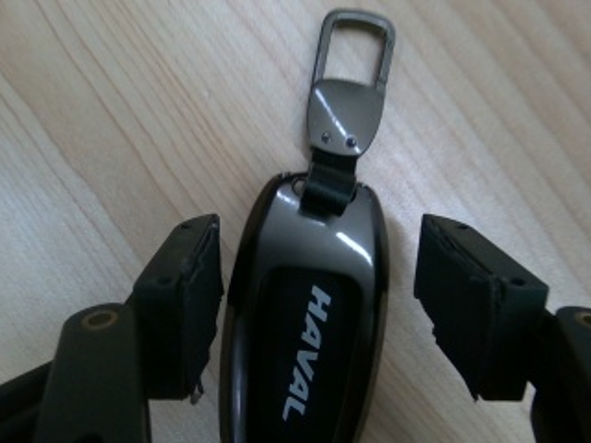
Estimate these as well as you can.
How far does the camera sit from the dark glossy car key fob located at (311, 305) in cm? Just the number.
8.5
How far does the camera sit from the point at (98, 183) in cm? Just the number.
11.9
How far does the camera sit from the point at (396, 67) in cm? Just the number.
12.0
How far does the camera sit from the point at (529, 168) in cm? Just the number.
12.0
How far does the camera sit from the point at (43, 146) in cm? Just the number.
11.9
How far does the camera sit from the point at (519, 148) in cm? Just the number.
12.0
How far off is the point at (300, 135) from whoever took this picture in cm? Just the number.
12.0
